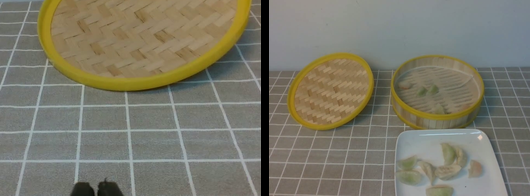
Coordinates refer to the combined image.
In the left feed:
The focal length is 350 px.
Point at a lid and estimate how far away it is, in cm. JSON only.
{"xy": [145, 30], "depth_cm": 42.8}
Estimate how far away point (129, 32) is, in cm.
43.1
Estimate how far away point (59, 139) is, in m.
0.330
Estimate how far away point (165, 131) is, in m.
0.333
